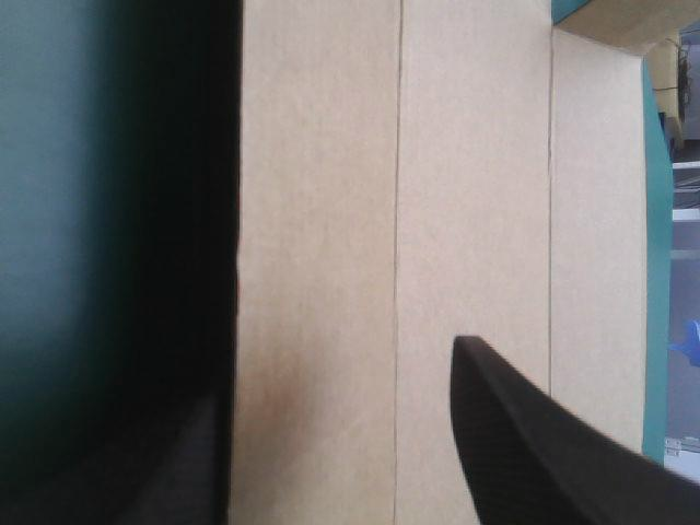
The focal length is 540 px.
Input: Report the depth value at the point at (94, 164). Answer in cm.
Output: 9.7 cm
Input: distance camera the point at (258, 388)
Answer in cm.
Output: 12.2 cm
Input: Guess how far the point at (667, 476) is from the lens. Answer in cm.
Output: 6.7 cm
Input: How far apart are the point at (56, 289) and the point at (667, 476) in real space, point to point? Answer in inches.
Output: 3.7 in
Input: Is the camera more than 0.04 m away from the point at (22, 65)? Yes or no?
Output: Yes
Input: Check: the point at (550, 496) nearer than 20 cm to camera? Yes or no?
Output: Yes
